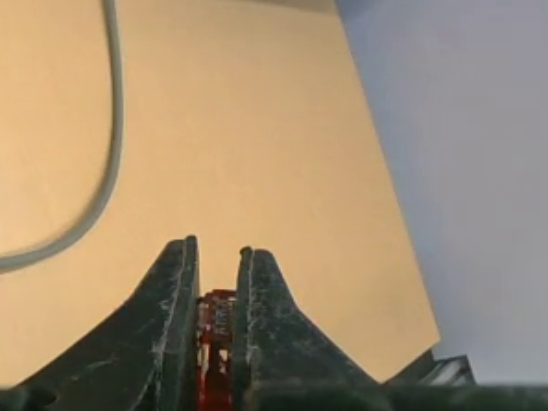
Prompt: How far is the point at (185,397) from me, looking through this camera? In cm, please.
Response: About 9.3cm from the camera.

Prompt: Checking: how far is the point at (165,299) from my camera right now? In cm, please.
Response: Close to 10.9cm.

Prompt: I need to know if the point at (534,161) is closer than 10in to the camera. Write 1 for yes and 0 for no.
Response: 0

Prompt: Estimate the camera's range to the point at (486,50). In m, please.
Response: Roughly 0.777m from the viewpoint.

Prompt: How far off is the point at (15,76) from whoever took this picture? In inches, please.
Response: Roughly 16.7in from the viewpoint.

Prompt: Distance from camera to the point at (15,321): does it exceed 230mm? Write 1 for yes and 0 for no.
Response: 1

